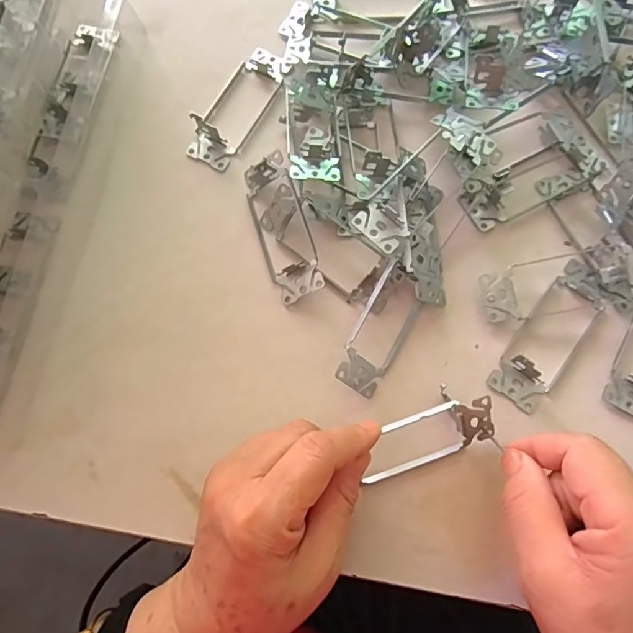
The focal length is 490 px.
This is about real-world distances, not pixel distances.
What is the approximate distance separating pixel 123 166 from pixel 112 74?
0.258 ft

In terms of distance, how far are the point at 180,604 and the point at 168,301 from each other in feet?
0.598

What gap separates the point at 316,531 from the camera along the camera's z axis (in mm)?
252

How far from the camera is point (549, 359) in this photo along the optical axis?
31.3 centimetres

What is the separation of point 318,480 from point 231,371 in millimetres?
109

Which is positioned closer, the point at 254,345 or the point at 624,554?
the point at 624,554

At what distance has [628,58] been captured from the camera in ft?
1.171

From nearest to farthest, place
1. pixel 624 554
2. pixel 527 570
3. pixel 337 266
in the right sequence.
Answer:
pixel 624 554, pixel 527 570, pixel 337 266

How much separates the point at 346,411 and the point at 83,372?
0.576ft

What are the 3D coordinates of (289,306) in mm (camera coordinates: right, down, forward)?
(-18, -6, 326)

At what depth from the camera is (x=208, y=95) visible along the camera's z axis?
14.70 inches

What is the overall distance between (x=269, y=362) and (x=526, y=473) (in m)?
0.162

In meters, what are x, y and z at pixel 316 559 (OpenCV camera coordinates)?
(0.000, 0.122, 0.245)

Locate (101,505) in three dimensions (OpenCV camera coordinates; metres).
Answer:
(-0.132, 0.116, 0.300)

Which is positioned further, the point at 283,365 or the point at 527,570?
the point at 283,365

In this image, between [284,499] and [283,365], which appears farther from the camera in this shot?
[283,365]

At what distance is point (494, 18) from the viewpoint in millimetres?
380

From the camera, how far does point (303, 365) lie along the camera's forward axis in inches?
12.50

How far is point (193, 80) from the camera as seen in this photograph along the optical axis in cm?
37.6

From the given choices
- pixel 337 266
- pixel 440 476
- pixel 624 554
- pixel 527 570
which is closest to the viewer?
pixel 624 554

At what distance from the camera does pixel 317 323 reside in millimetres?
324

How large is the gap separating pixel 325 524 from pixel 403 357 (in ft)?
0.375

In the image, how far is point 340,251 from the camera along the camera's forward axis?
1.110 ft
